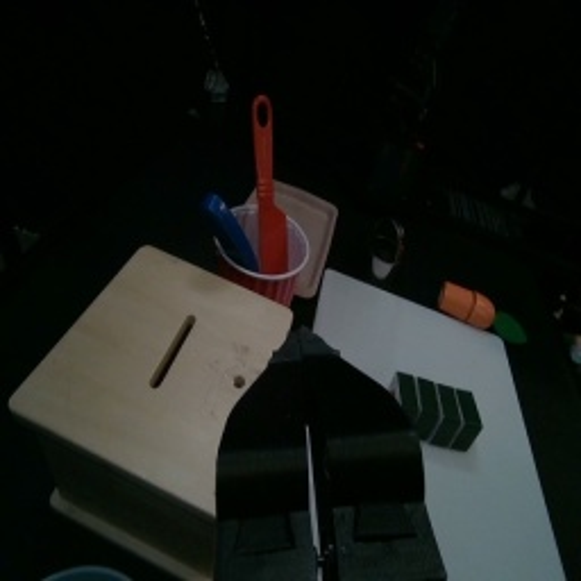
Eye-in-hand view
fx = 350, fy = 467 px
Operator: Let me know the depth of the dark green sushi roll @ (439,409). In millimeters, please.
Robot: About 365 mm.
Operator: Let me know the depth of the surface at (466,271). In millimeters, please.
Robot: About 628 mm.
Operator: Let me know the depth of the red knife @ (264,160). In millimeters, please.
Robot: About 366 mm.
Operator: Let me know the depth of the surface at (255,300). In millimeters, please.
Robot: About 311 mm.
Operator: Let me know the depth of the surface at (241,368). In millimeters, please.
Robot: About 265 mm.
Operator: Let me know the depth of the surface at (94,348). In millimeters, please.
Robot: About 250 mm.
